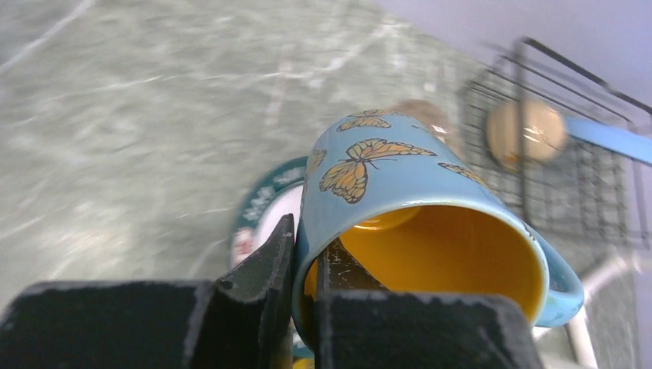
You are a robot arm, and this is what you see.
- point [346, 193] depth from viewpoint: 4 inches
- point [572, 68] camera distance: 21 inches
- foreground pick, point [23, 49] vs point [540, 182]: point [23, 49]
